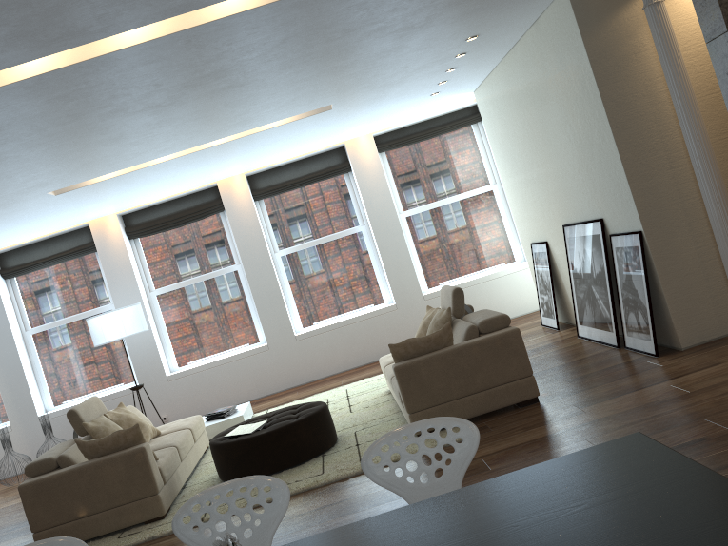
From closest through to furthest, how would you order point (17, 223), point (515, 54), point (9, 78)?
point (9, 78)
point (515, 54)
point (17, 223)

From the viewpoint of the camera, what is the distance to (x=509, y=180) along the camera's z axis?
33.8 ft

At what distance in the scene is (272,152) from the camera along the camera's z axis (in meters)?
10.4

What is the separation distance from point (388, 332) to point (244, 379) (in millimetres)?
2081

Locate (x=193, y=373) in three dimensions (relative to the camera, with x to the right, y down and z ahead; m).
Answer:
(-2.33, 1.37, 11.49)

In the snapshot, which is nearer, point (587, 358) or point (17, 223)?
point (587, 358)

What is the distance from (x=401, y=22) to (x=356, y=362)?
6.29 metres

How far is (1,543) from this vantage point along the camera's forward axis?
288 inches

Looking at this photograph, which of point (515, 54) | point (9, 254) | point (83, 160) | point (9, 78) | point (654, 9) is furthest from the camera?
point (9, 254)

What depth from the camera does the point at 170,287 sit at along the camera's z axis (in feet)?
38.7

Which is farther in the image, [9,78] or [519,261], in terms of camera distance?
[519,261]

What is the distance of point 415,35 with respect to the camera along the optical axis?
21.9 ft

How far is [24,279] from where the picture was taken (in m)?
11.7

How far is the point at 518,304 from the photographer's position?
461 inches

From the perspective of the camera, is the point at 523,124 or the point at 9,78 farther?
the point at 523,124

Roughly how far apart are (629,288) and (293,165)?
591 centimetres

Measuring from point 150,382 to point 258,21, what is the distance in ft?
24.5

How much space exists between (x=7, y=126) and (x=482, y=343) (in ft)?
12.2

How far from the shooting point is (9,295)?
11683 millimetres

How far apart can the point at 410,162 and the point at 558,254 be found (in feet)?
11.1

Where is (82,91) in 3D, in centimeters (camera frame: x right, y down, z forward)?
(-180, -116, 529)

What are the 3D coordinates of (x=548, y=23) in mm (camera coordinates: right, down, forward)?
(1586, -2149, 7280)

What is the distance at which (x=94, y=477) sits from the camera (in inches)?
247
